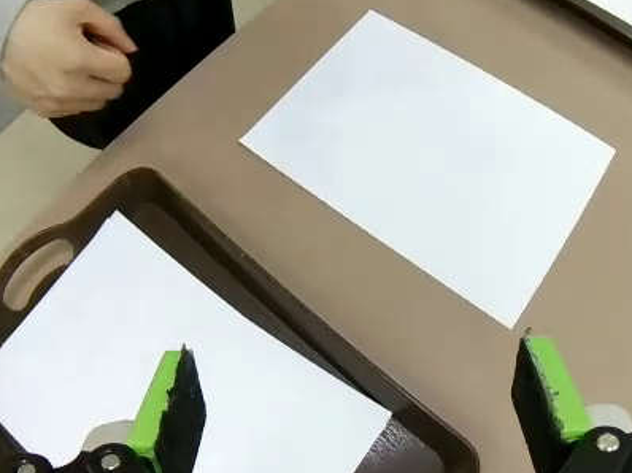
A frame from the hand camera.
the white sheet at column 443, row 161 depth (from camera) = 52 cm
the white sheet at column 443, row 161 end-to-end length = 29 cm
